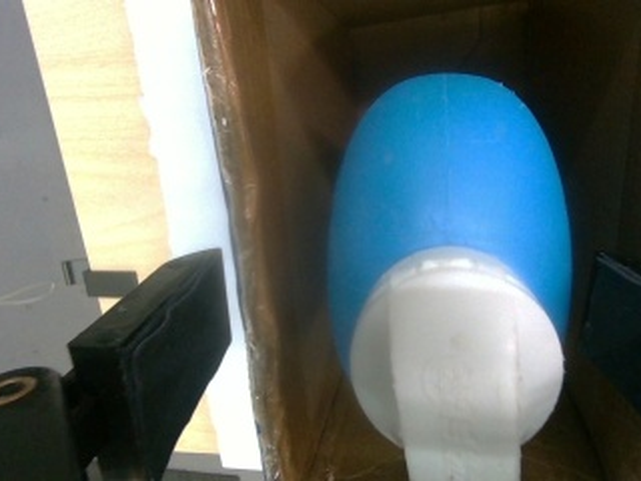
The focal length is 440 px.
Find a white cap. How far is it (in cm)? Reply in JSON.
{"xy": [459, 357], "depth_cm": 6.0}
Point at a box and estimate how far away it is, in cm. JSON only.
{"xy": [615, 65], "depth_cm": 11.4}
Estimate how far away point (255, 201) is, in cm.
10.2
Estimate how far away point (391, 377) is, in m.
0.065
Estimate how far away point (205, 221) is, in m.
0.281
